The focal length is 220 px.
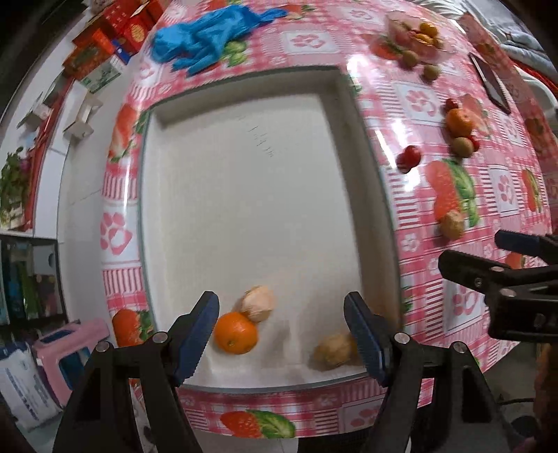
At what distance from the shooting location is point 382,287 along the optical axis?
17.6 cm

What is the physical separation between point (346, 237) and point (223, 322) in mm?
128

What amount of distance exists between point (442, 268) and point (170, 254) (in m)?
0.23

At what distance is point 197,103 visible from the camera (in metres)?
0.19

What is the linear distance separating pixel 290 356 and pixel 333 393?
0.07 meters

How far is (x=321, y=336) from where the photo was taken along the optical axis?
7.09 inches

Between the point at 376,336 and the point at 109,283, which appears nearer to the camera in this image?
the point at 376,336

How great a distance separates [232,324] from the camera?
15.9 cm

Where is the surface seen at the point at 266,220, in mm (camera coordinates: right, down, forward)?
(-13, -15, 190)

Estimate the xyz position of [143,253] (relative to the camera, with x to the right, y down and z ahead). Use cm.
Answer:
(-12.3, 1.4, 16.4)

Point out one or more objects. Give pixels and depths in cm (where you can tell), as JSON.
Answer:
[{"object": "tan husked fruit", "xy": [257, 303], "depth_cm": 16.1}, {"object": "blue glove", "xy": [209, 35]}]

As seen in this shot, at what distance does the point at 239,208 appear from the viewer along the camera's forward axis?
19.2cm

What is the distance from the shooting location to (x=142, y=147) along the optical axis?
6.74 inches

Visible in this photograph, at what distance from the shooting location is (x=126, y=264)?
183 millimetres

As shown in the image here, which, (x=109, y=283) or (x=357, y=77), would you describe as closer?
(x=109, y=283)

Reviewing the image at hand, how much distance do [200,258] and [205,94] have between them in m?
0.17

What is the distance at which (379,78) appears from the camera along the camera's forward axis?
19.8 cm

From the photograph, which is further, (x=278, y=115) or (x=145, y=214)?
(x=278, y=115)
